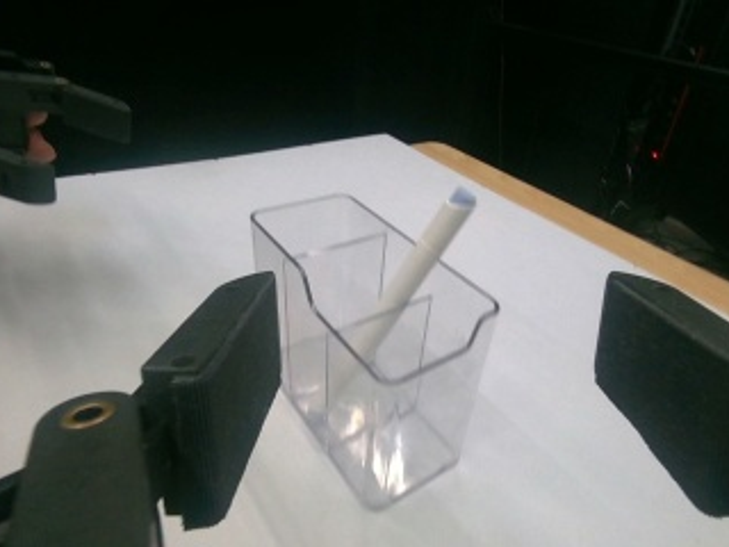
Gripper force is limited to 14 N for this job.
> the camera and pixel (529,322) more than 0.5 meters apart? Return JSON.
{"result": false}
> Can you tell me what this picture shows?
A clear plastic organizer holding a white pen-like stick sits on a white-covered table between two dark gripper fingers, with part of another dark gripper at the left.
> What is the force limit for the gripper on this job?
14 N
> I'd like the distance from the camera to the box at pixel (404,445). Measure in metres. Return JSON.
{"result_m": 0.216}
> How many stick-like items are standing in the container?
Just one
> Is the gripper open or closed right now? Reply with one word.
Open
